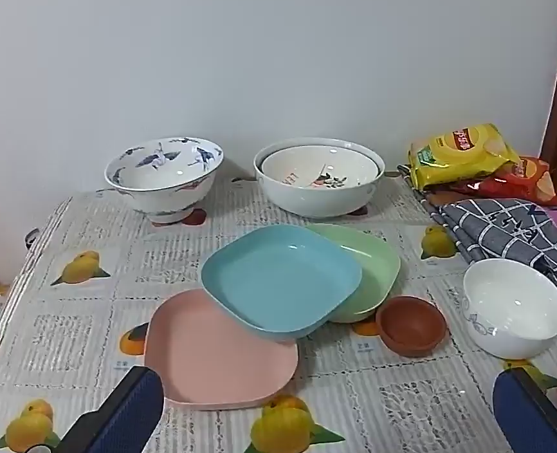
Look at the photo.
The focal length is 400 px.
Let me know the depth of pixel (428, 370). (in centimeters)

34.9 cm

Would you say pixel (361, 260) lies more than 93 cm from where the camera is? Reply YES or NO.

NO

What's the depth of pixel (356, 34) in this frame, in centimeters?

59.3 cm

